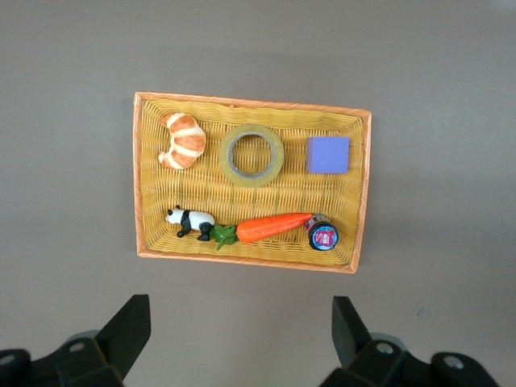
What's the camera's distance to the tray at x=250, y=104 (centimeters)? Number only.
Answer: 51.5
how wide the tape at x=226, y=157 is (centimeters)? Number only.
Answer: 11.2
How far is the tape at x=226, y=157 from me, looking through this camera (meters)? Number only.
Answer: 0.536
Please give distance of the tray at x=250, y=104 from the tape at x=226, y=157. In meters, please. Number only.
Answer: 0.097
